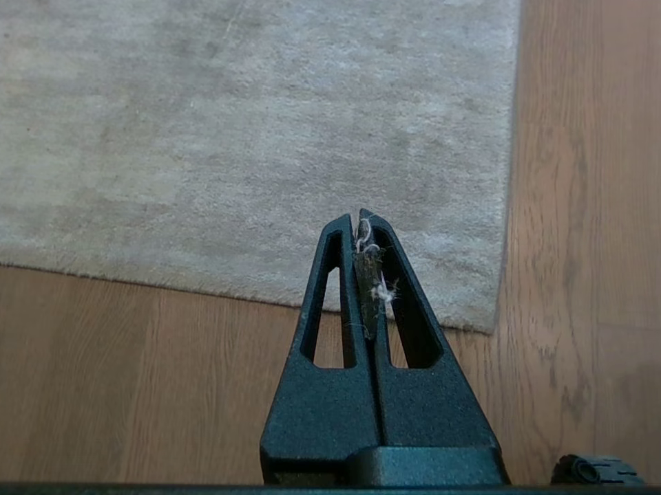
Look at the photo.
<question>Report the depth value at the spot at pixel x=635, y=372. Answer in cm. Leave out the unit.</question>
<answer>63.1</answer>
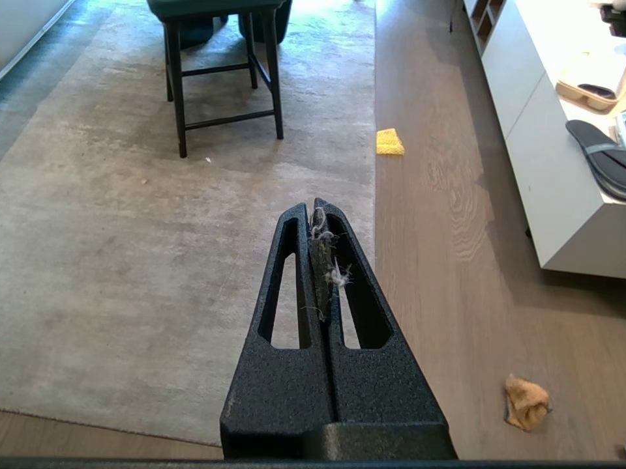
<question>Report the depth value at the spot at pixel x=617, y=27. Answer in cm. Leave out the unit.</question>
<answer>163.0</answer>
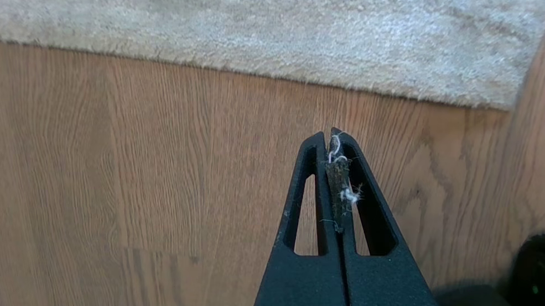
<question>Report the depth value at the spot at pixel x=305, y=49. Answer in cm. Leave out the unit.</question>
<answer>40.3</answer>
